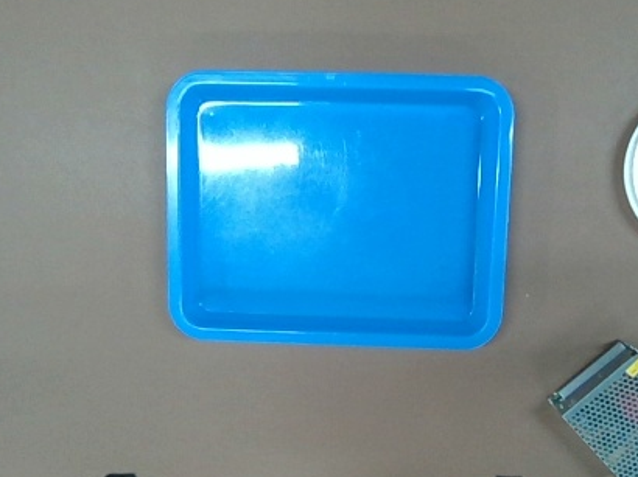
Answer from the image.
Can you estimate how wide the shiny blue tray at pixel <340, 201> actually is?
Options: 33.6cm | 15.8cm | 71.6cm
33.6cm

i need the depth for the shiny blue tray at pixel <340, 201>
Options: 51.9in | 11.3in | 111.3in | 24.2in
24.2in

